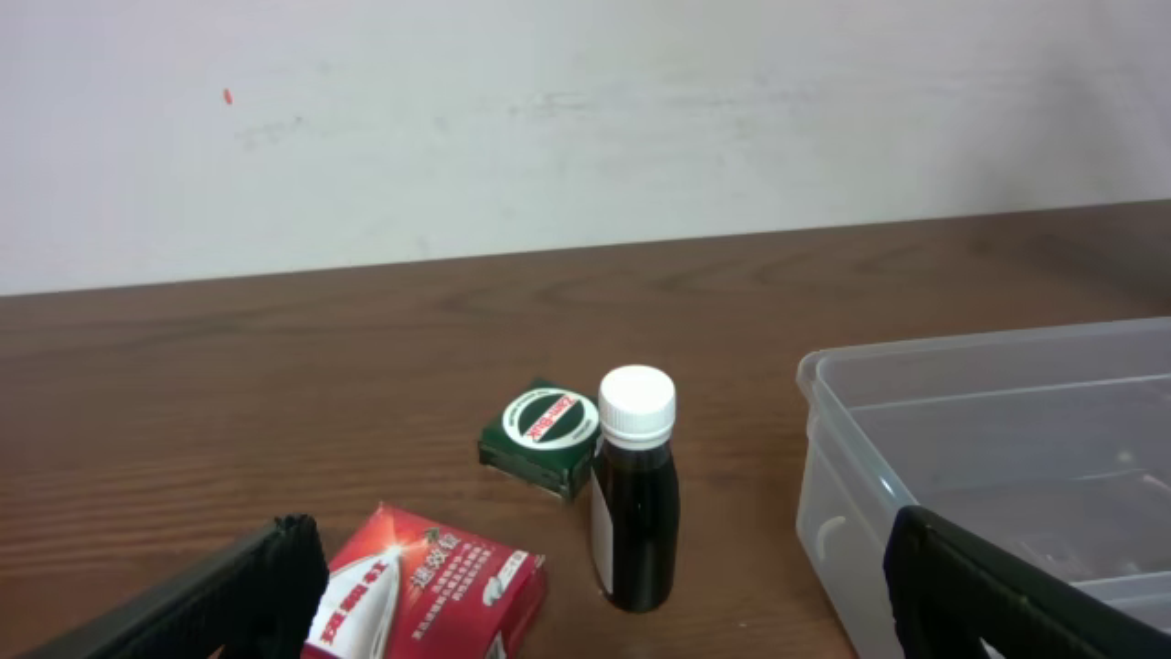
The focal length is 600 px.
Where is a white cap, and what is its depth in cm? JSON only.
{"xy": [635, 396], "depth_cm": 22.5}
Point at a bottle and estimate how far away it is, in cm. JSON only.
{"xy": [635, 482], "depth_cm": 23.5}
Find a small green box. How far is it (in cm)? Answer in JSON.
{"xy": [538, 440], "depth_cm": 33.5}
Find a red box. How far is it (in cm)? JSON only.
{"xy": [432, 595], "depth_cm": 24.0}
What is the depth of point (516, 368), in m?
0.44
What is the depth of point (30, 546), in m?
0.31
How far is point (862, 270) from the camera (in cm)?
56.4
